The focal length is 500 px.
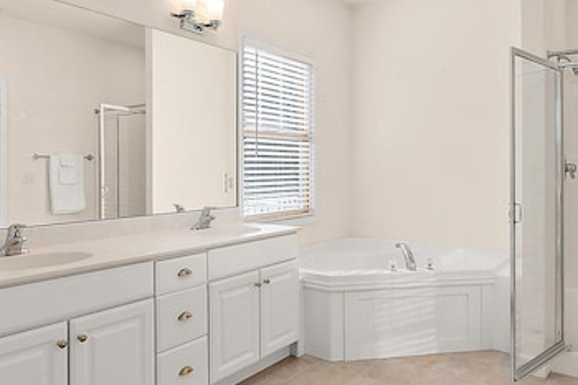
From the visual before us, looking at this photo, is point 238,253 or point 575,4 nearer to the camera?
point 238,253

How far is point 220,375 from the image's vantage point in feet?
8.51

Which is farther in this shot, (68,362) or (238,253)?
(238,253)

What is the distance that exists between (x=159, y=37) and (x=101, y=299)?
5.20 ft

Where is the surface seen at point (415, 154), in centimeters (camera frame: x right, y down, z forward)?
(112, -34, 433)

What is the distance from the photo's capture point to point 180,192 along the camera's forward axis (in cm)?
306

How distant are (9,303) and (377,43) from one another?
368 cm

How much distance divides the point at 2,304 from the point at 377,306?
2.15 m

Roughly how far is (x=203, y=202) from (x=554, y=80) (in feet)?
7.52

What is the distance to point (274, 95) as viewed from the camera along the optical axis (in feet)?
12.5

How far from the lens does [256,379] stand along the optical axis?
2.96 m

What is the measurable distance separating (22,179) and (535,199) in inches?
106

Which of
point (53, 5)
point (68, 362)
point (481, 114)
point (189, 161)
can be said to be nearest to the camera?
point (68, 362)

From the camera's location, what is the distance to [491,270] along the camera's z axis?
3.31 metres

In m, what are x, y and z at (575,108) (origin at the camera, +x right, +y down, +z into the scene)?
(1.86, -0.55, 3.11)

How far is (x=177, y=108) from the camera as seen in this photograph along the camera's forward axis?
3023 mm

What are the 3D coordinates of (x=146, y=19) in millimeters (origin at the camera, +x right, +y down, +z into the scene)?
(-808, -990, 2833)

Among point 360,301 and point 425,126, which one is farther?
point 425,126

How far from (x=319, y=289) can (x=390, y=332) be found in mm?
538

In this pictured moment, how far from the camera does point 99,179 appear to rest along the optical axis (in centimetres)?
261

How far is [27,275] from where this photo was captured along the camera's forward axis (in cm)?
182

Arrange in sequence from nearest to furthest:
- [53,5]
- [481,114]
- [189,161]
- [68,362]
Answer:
[68,362] < [53,5] < [189,161] < [481,114]

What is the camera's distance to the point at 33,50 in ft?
7.69
